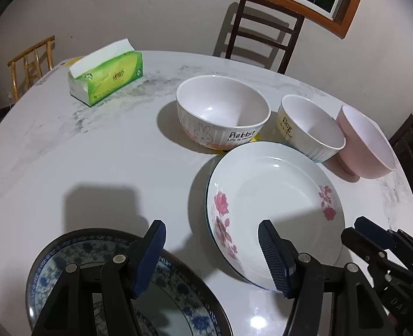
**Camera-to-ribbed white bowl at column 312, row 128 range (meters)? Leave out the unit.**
0.267

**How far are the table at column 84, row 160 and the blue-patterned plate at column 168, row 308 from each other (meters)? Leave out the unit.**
0.196

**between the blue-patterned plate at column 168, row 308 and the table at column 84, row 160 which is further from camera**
table

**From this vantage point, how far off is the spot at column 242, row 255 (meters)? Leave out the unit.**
0.152

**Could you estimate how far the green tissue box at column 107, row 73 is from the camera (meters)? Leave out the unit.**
0.240

